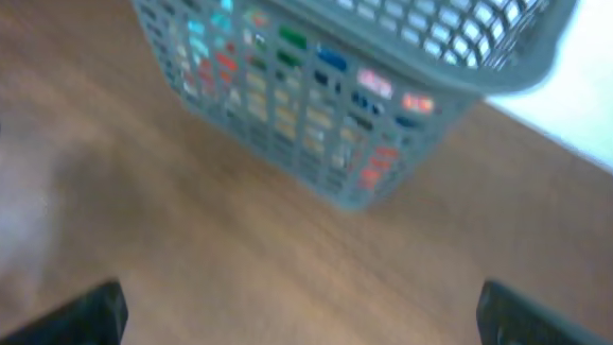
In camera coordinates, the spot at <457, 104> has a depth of 23.2 cm.
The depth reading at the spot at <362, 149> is 32.1 cm.
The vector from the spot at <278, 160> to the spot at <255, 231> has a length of 10.3 cm.
